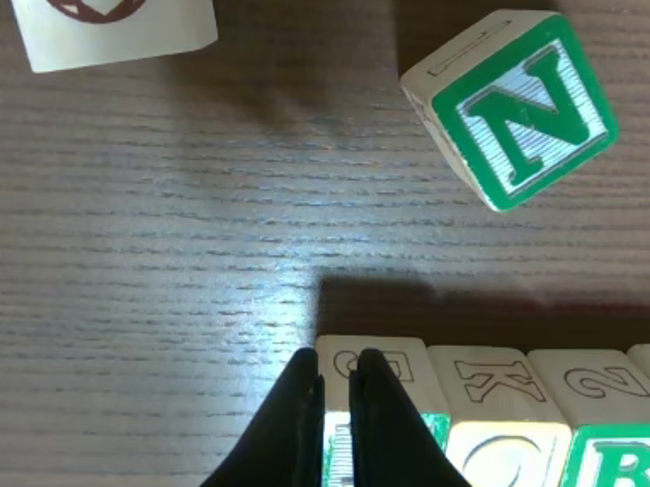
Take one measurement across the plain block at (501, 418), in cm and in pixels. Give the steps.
Real size ≈ 2.7 cm
Opposite edges: (451, 418), (562, 418)
Size in pixels = 562 - 451 = 111 px
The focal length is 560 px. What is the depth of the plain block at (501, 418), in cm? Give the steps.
Depth = focal length · real size / size in pixels = 560 · 2.7 / 111 = 13.6 cm
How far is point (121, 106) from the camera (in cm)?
12.8
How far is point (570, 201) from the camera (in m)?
0.145
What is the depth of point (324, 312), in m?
0.149
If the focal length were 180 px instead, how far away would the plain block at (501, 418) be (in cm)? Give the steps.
Depth = focal length · real size / size in pixels = 180 · 2.7 / 111 = 4.4 cm
